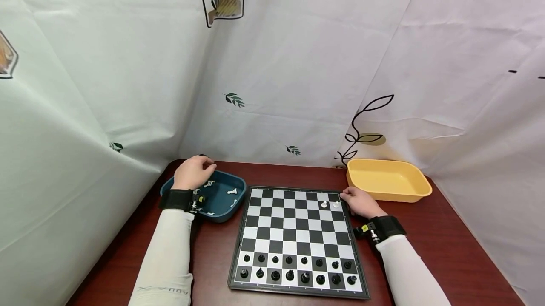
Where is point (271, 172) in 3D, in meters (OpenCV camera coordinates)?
(-0.002, 0.085, 0.769)

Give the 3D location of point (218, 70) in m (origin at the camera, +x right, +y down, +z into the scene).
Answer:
(-0.139, -0.236, 0.508)

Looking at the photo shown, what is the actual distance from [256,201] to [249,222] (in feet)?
0.244

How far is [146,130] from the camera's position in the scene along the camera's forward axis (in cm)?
52.5

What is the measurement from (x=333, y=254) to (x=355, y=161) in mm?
346

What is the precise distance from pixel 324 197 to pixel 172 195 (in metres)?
0.432

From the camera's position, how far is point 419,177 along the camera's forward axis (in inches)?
25.44

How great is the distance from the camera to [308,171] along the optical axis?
0.786 m

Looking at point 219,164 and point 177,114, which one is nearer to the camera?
point 177,114

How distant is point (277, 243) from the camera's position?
51.2cm

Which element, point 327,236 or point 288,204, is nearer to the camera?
point 327,236

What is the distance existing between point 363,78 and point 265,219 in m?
0.494

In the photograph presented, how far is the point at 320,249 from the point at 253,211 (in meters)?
0.214

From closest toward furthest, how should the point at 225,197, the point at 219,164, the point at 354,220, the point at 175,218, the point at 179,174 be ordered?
the point at 175,218 < the point at 179,174 < the point at 354,220 < the point at 225,197 < the point at 219,164

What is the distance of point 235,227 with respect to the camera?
1.798ft

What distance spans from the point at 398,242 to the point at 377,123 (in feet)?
1.183

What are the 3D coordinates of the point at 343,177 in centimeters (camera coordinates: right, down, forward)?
(26.5, 10.1, 73.5)

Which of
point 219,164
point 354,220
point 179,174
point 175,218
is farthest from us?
point 219,164

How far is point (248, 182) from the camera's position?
2.250 feet

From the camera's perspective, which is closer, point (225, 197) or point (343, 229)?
point (343, 229)

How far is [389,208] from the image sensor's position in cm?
62.1

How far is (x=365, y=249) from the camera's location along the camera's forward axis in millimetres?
518

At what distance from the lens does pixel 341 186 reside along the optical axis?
67.7 cm
